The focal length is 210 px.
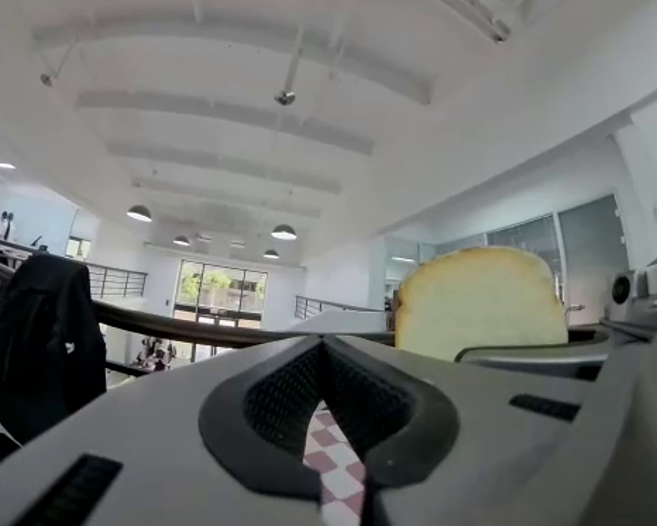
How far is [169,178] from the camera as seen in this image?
12.837ft

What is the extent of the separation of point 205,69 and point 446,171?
10.332 ft

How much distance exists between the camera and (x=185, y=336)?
65.1 centimetres

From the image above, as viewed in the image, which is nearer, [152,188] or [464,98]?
[464,98]

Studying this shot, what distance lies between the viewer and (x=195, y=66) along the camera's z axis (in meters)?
1.692

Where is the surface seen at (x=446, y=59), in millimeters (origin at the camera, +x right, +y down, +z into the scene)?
(1257, -2030, 1444)

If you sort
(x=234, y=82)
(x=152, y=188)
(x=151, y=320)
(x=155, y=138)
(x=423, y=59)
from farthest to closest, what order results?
(x=152, y=188)
(x=155, y=138)
(x=234, y=82)
(x=423, y=59)
(x=151, y=320)

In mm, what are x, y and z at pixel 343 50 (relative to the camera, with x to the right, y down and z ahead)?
(173, -2067, 1475)

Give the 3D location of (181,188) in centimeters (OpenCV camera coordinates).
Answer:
(-352.4, -171.0, 421.4)

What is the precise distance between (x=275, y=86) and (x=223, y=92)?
0.793 metres

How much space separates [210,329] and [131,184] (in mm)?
5709

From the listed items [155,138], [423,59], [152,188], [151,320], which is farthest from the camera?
[152,188]

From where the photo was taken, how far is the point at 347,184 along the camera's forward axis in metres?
4.168

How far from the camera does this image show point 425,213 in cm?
235.9

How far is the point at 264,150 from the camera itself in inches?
131.43

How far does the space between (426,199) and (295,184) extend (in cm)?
278.2

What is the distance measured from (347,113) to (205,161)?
9.565 feet

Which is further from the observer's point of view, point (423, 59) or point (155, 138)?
point (155, 138)

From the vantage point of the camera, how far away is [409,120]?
2.437 meters

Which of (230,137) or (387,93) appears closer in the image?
(387,93)

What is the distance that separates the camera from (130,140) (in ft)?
9.053

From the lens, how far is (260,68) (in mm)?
1835

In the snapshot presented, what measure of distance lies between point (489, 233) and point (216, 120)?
496.3 cm
